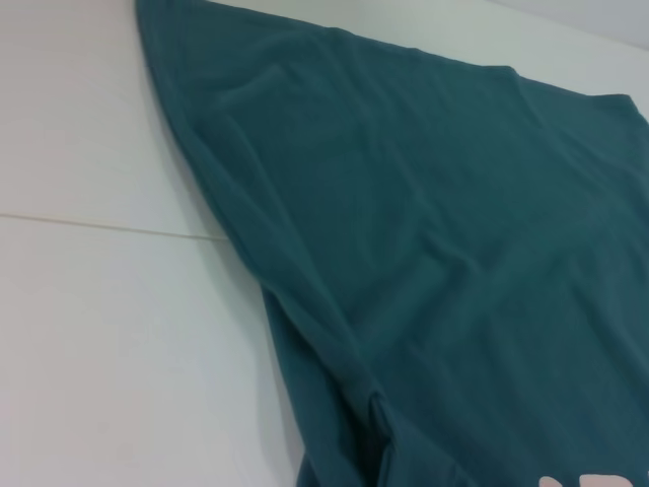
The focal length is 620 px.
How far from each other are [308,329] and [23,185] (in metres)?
0.153

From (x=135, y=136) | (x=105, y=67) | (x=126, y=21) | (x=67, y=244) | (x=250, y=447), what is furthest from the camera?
(x=126, y=21)

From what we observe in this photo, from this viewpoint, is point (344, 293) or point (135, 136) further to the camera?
point (135, 136)

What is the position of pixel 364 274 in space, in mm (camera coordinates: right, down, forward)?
(24, 14, 322)

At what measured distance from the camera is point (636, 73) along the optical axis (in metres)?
0.838

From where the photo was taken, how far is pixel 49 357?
23.3 centimetres

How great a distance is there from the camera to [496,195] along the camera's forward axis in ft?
1.436

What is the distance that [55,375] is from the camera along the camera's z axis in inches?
8.98

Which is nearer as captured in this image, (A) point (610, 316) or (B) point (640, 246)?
(A) point (610, 316)

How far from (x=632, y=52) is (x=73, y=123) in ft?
2.844

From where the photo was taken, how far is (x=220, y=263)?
11.81 inches

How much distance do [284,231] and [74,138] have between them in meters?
0.125

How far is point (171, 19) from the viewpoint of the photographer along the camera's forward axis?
474mm

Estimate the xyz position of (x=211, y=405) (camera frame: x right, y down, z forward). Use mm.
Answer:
(-41, 61, 239)

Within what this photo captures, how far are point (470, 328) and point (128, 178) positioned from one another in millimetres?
194

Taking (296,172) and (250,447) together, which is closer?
(250,447)

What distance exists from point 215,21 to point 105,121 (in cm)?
18.2

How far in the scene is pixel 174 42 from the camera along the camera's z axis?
449 millimetres

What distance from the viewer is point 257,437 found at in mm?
235

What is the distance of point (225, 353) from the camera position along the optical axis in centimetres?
26.0

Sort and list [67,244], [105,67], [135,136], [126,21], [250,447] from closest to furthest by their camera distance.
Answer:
[250,447] → [67,244] → [135,136] → [105,67] → [126,21]

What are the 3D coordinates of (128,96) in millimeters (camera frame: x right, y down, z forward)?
(-117, -94, 385)
